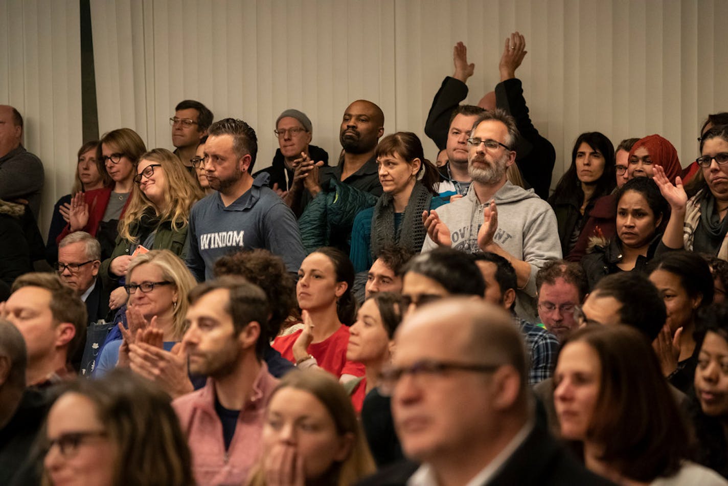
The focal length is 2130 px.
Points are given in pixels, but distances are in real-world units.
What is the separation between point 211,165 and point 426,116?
3.80 metres

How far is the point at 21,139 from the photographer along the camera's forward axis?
14516mm

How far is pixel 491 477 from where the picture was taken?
3408 millimetres

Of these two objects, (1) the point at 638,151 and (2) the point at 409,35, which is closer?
(1) the point at 638,151

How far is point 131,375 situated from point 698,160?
4697mm

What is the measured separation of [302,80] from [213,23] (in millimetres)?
772

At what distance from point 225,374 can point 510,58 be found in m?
6.35

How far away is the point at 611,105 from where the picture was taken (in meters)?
12.7

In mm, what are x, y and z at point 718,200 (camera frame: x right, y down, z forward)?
(1438, -173, 8648)

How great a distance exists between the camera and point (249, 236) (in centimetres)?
945

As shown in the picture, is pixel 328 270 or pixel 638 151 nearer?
pixel 328 270

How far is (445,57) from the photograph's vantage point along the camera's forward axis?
1326cm

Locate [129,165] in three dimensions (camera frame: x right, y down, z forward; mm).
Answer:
(-1362, -449, 12344)

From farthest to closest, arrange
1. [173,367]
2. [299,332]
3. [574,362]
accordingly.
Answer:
[299,332]
[173,367]
[574,362]

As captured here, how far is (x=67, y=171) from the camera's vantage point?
14570 mm

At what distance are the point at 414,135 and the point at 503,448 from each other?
6.68m

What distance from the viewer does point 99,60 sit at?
14422 mm

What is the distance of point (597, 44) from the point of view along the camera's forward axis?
1269 cm

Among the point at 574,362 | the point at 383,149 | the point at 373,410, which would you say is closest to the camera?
the point at 574,362

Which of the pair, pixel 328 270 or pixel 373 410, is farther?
pixel 328 270

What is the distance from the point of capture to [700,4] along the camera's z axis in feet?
40.7

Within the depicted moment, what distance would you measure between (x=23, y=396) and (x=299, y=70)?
8.30 m

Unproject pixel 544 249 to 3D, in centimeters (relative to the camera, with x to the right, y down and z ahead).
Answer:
(74, 3, 875)
